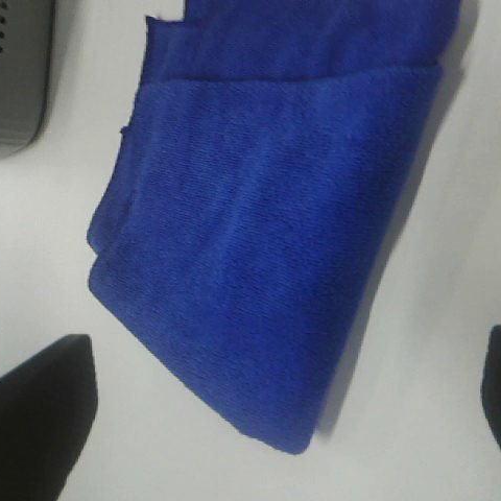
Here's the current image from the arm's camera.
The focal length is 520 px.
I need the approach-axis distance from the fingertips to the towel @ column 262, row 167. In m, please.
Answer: 0.096
